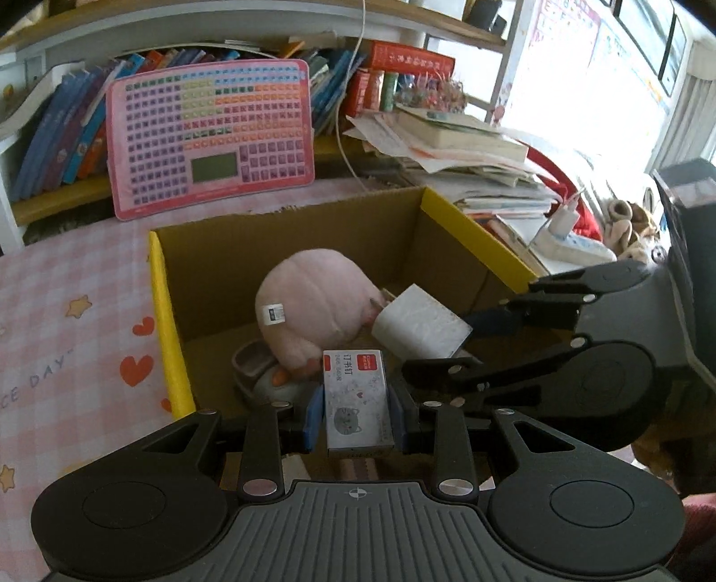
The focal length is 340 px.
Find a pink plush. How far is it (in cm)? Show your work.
Position in the image: (316, 310)
Endpoints: (267, 345), (358, 266)
Size in the image = sqrt((358 - 267)^2 + (345 - 266)^2) = 121 px
True size ≈ 7.7 cm
Depth = focal length * true size / size in the image = 340 * 7.7 / 121 = 21.6 cm
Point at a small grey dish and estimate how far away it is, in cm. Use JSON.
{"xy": [252, 363], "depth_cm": 22.0}
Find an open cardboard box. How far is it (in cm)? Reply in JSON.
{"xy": [163, 286], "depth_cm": 16.4}
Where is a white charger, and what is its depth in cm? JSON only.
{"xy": [420, 329], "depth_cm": 19.7}
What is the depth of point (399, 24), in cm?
49.3
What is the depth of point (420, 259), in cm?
32.2
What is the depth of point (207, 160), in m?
0.41
